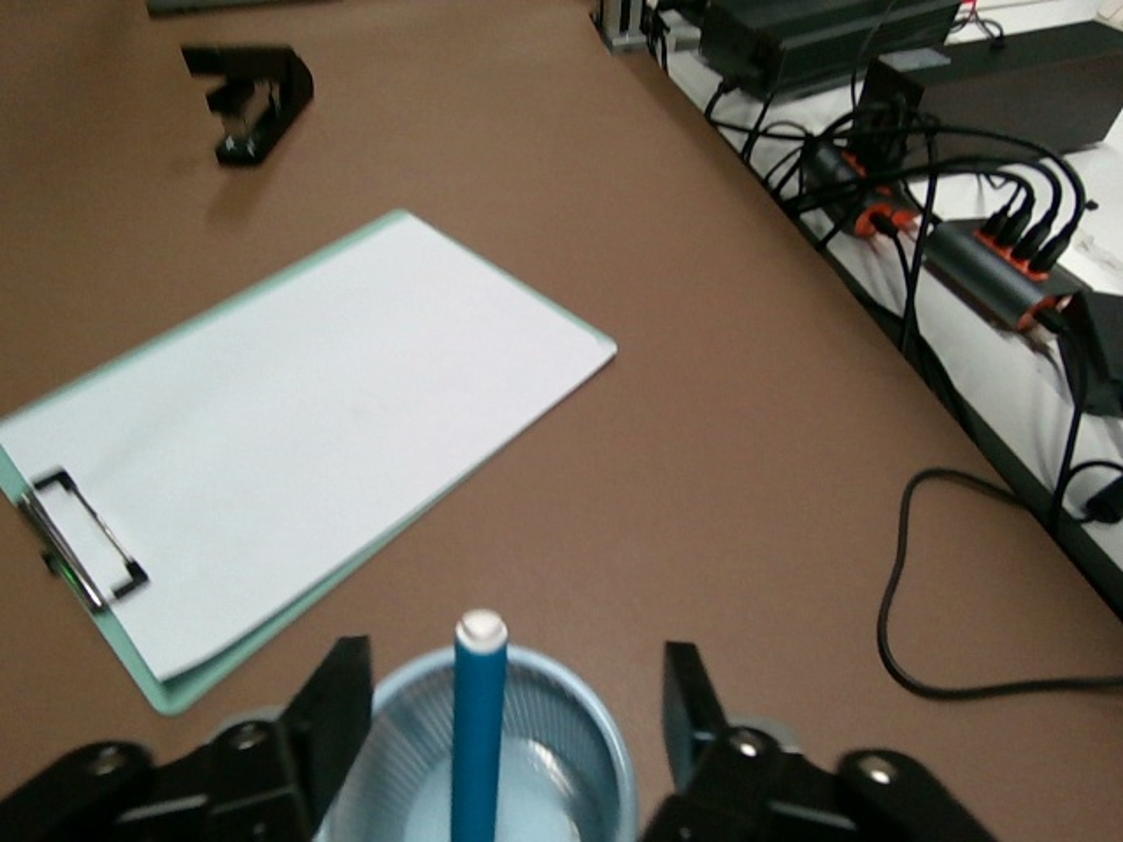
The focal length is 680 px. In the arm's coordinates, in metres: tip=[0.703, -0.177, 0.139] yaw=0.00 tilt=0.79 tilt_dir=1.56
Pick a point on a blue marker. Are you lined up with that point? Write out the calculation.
Blue marker: pixel (481, 632)
Spot straight below the gripper: (536, 784)
Offset right in the picture ≈ -0.012 m
Offset up in the picture ≈ 0.019 m
Picture right, in the arm's axes = (cos(yaw), sin(yaw)) = (cos(0.00), sin(0.00)) = (1.000, 0.000)
Picture up, in the arm's axes = (-sin(yaw), cos(yaw)) = (0.000, 1.000)
Move = offset right × picture right + offset up × picture up = -0.012 × (1.000, 0.000) + 0.019 × (0.000, 1.000) = (-0.012, 0.019) m
Target = tip + move = (0.703, -0.177) + (-0.012, 0.019) = (0.691, -0.158) m
Length of the move = √((-0.012)² + 0.019²) = 0.022 m
Lined up (within 0.02 m)? 0.022 ≥ 0.02, so no
